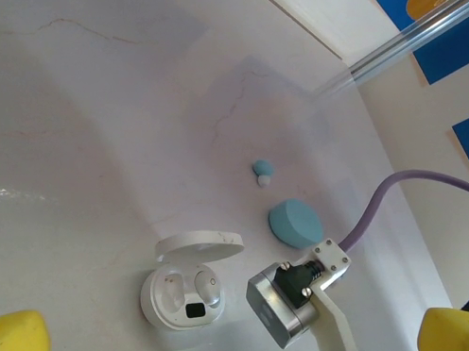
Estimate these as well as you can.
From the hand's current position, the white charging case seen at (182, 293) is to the left.
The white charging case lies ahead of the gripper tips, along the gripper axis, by eleven centimetres.
